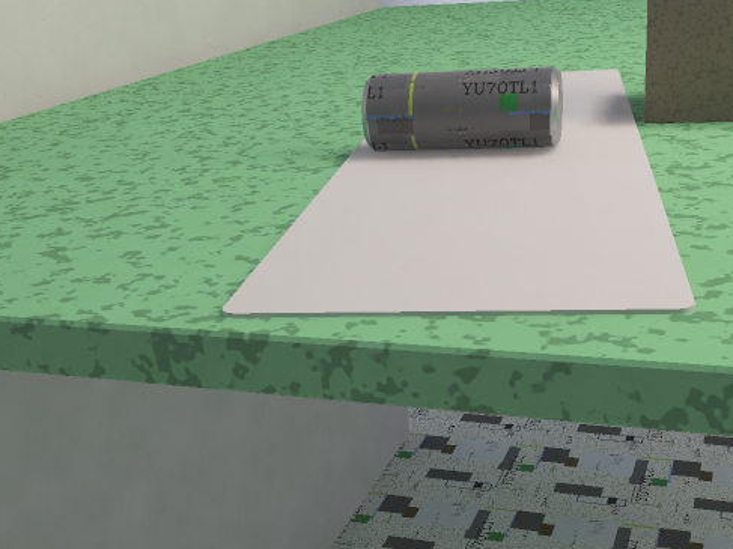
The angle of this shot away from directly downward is 72°.
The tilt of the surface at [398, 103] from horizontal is 66°.
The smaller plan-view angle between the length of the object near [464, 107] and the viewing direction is 75°.
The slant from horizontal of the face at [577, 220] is 0°.
